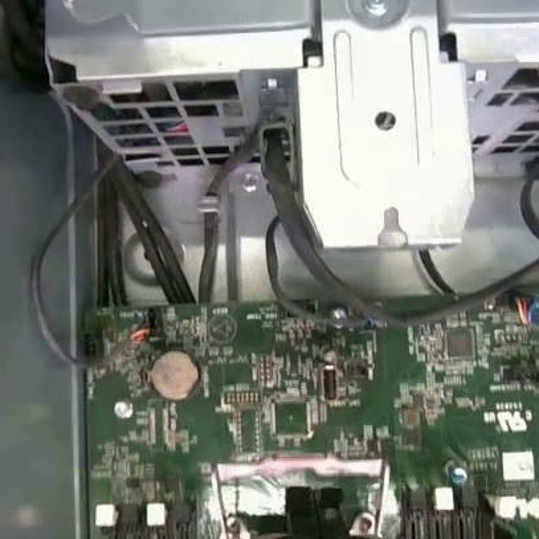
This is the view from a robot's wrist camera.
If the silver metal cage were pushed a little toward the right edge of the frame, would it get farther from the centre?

yes

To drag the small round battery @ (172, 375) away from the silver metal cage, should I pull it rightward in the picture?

no

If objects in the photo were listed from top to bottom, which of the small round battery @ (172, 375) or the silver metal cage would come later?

the small round battery

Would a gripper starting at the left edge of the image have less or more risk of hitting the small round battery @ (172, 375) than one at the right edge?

more

